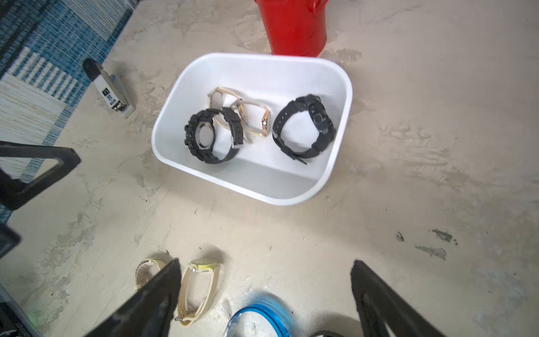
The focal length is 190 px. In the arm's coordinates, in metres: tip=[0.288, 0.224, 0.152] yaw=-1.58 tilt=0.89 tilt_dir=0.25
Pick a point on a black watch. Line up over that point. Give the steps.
Black watch: at (306, 103)
Where the gripper would land: (303, 261)
Gap right in the image ≈ 0.019 m
Gap up in the image ≈ 0.167 m
Image right, in the arm's axes = (cos(yaw), sin(yaw)) = (cos(-1.58), sin(-1.58)) = (-0.009, -1.000)
Image up, in the arm's axes = (-sin(yaw), cos(yaw)) = (1.000, -0.009)
Move = gap right · image right + gap up · image up = 0.019 · (-0.009, -1.000) + 0.167 · (1.000, -0.009) = (0.167, -0.021) m
Goal = tip + move = (0.288, 0.224) + (0.167, -0.021) = (0.455, 0.203) m
Distance to move = √(0.167² + (-0.021)²) = 0.168 m
Already lined up (within 0.02 m)? 0.168 ≥ 0.02, so no
